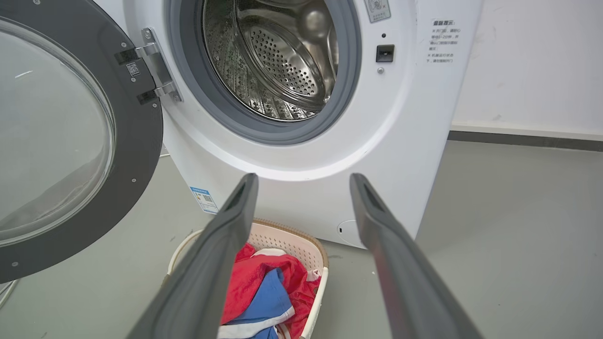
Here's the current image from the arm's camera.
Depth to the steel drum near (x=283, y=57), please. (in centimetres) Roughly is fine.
73 centimetres

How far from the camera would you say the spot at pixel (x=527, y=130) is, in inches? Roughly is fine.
31 inches

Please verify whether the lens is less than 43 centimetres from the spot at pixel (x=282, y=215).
no

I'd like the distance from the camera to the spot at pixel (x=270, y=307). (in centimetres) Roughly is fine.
43 centimetres

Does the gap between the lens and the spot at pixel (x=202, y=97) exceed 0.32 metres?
yes

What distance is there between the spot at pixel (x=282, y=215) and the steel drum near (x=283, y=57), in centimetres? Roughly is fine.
49 centimetres

